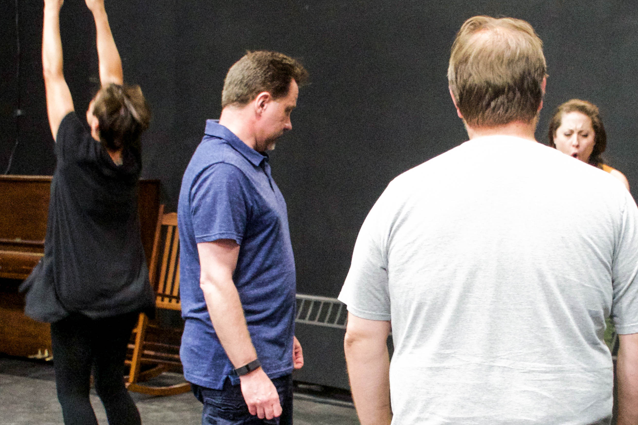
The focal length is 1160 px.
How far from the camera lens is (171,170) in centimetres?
777

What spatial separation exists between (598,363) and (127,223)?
2.45 metres

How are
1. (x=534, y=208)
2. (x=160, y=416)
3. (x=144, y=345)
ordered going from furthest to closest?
(x=144, y=345) > (x=160, y=416) > (x=534, y=208)

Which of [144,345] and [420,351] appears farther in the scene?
[144,345]

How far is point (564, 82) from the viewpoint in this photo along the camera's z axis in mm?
5905

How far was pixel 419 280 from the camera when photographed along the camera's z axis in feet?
6.26

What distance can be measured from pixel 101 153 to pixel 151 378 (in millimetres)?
3523

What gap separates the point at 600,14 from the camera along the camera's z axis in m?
5.80

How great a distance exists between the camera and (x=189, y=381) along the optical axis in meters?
3.09

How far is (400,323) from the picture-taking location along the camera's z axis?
196cm

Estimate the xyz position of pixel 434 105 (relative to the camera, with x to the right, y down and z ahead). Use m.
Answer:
(0.64, -0.59, 6.49)

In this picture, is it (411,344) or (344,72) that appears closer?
(411,344)

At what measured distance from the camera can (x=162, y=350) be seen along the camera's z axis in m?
7.51

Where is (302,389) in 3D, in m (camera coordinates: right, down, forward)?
(-0.10, 1.05, 6.85)

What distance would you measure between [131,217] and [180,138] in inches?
144

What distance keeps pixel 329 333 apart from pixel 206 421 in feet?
12.1

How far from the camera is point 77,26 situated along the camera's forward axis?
8376 mm

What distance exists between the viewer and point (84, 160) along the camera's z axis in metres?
3.95

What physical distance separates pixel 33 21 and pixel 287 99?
5.92 meters

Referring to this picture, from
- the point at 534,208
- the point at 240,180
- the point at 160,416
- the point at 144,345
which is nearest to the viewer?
the point at 534,208

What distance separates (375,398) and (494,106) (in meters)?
0.57

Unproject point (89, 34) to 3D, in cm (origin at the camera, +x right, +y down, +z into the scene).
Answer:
(-157, -121, 831)

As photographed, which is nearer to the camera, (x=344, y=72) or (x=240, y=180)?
(x=240, y=180)
